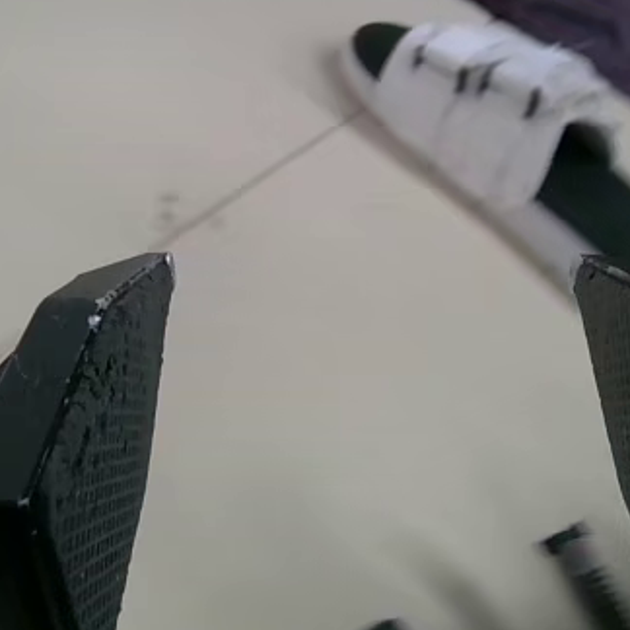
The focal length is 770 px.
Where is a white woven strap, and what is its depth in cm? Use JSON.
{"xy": [483, 98], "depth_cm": 38.1}
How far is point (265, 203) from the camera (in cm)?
35.1
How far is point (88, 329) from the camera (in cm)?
7.2
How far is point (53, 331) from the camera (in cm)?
7.2
